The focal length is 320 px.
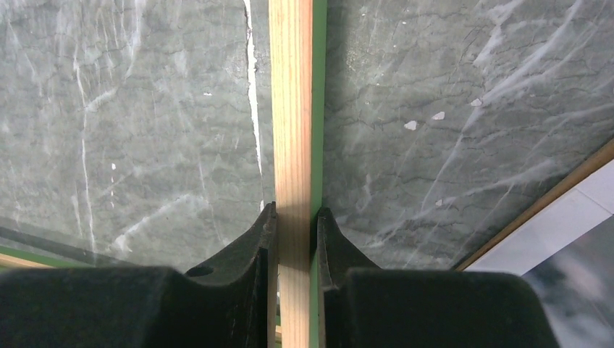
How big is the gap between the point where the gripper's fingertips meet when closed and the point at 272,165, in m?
0.026

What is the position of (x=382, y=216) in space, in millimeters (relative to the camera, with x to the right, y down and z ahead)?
(32, 20, 143)

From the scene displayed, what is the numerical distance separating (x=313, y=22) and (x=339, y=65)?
0.084 feet

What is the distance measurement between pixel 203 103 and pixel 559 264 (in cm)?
16.8

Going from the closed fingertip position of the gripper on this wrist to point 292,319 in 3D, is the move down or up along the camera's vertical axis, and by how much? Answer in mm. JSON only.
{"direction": "down", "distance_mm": 50}

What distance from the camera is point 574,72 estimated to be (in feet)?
0.333

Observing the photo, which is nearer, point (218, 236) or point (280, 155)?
point (280, 155)

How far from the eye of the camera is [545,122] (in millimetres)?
109

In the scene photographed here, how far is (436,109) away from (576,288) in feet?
0.296

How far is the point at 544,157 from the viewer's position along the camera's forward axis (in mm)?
113

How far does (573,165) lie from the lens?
111 mm

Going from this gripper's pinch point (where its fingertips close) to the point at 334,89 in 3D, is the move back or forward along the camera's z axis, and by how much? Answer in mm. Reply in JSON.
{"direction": "back", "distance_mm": 20}

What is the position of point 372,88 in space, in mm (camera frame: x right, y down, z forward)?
(24, -33, 124)

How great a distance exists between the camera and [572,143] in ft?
0.357

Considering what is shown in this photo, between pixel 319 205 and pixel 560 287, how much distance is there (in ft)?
0.336

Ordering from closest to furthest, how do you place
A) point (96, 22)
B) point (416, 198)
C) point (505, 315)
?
1. point (505, 315)
2. point (416, 198)
3. point (96, 22)

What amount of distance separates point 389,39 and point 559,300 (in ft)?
0.409

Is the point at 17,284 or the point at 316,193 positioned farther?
the point at 316,193

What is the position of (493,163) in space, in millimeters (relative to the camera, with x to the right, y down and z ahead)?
(69, -3, 120)

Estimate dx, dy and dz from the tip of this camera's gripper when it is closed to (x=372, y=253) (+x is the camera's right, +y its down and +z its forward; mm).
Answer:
(35, 20, 3)

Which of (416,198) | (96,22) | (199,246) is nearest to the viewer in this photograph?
(416,198)

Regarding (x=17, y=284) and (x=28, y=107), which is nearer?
(x=17, y=284)

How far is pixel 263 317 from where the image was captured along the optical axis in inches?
3.03

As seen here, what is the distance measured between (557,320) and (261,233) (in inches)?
5.08

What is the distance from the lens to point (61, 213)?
227mm

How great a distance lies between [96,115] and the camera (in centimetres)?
17.9

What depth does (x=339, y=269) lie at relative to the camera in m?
0.075
